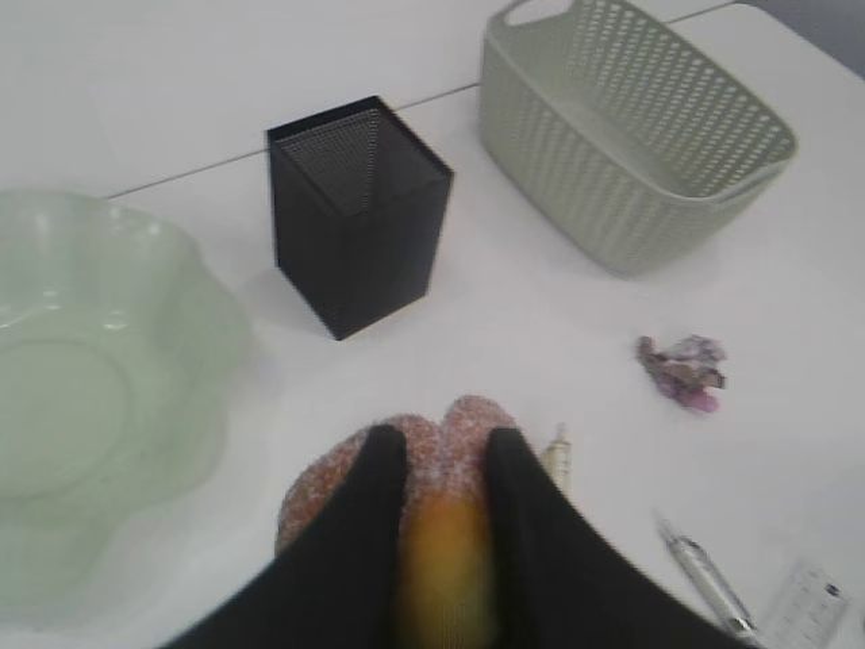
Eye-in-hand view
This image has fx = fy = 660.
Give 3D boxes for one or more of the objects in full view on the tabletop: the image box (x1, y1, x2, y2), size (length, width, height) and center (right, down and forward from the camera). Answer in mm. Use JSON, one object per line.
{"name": "purple crumpled object", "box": [638, 335, 726, 412], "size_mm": [47, 45, 26], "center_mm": [154, 29, 416]}
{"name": "black mesh pen holder", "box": [268, 97, 453, 339], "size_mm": [81, 76, 106], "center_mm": [-46, -57, 384]}

